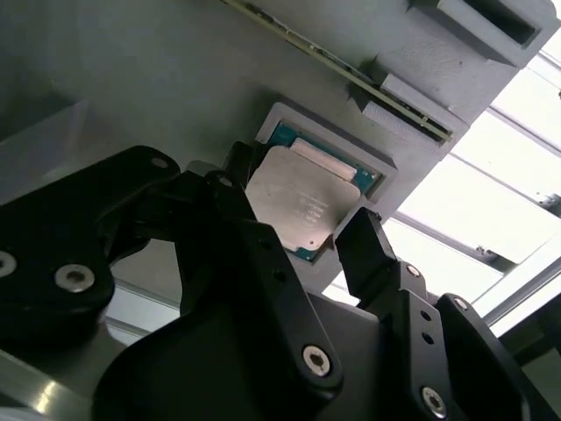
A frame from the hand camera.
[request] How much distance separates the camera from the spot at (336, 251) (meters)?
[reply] 0.168 meters
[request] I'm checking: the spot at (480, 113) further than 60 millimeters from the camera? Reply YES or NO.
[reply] YES
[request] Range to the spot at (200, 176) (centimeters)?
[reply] 11.9 centimeters
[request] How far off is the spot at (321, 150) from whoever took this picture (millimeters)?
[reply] 138 millimeters
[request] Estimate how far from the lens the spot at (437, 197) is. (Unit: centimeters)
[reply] 16.7 centimeters
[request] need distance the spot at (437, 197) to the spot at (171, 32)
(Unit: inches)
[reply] 5.4 inches
